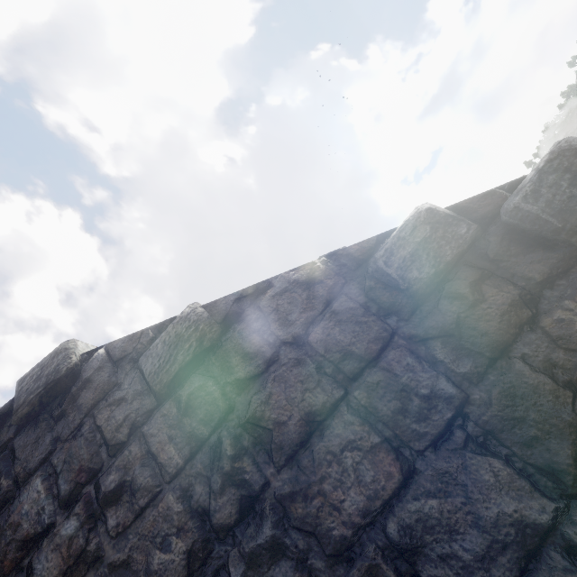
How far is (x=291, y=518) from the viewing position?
151cm

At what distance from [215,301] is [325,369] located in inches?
42.5

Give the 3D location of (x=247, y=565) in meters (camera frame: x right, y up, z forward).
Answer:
(-0.21, -1.43, 1.49)

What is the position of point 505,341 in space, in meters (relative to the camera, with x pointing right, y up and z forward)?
(1.14, -0.28, 1.52)

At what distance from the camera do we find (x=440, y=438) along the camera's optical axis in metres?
1.44

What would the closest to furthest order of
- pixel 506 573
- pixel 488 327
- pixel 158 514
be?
pixel 506 573
pixel 488 327
pixel 158 514

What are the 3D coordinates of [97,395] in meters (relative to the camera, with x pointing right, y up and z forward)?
(-1.56, -0.87, 2.36)

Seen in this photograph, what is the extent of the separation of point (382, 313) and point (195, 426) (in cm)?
145

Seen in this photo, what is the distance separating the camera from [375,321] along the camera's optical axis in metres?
1.81

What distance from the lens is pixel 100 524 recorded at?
1.87 m

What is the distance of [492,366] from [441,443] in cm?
47

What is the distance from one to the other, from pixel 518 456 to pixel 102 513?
2.45 m

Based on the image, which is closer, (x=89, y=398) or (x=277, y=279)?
(x=277, y=279)

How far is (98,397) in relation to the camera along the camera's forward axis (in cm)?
235

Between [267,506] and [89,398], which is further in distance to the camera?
[89,398]

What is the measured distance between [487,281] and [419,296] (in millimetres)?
378

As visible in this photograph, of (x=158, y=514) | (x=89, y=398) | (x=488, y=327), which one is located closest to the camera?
(x=488, y=327)

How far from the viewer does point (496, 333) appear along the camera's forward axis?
1.55 metres

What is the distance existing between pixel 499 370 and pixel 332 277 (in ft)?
3.56

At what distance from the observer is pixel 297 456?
1.63 meters

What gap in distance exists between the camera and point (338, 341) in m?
1.84

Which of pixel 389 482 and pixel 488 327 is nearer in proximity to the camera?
pixel 389 482

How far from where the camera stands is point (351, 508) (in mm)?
1440
